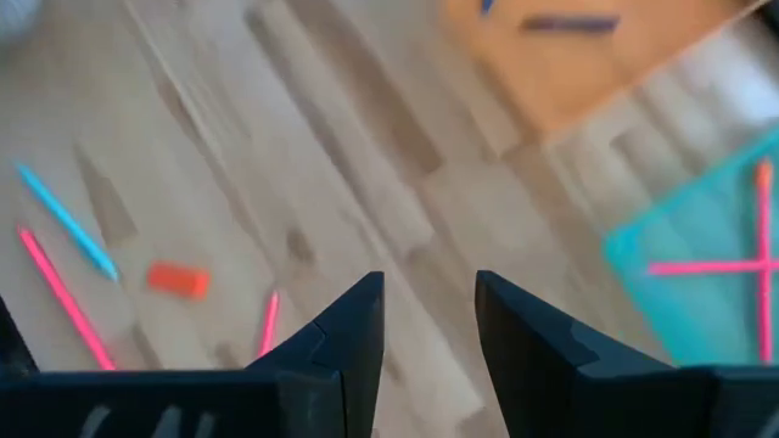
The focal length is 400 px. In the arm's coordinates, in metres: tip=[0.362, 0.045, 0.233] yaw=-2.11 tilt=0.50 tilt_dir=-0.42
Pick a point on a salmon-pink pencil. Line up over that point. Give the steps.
Salmon-pink pencil: pixel (33, 247)
Going straight down, the gripper lands at: (428, 279)
Error right in the picture ≈ -0.356 m
Error up in the picture ≈ 0.028 m
Picture right, in the arm's axes = (cos(yaw), sin(yaw)) = (cos(-2.11), sin(-2.11)) = (-0.513, -0.858)
Picture up, in the arm's axes = (-sin(yaw), cos(yaw)) = (0.858, -0.513)
Move = error right × picture right + error up × picture up = -0.356 × (-0.513, -0.858) + 0.028 × (0.858, -0.513) = (0.207, 0.291) m
Goal = tip + move = (0.362, 0.045) + (0.207, 0.291) = (0.569, 0.336) m
Distance to move = √(0.207² + 0.291²) = 0.357 m
Lined up before moving (within 0.02 m)? 0.357 ≥ 0.02, so no
